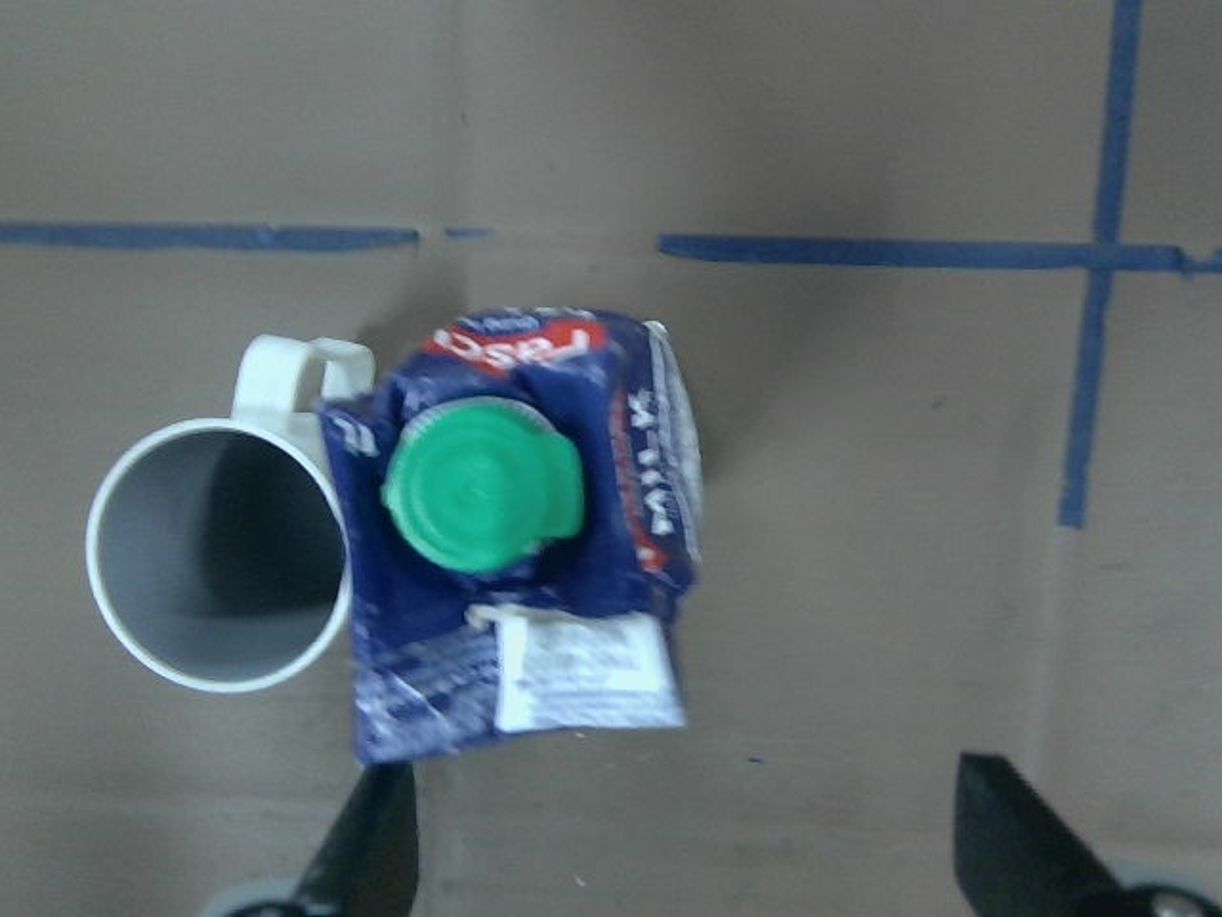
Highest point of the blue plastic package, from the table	19.0 centimetres.
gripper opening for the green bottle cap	3.4 centimetres.
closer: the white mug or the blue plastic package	The blue plastic package.
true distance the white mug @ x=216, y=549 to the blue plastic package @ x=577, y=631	20.7 centimetres.
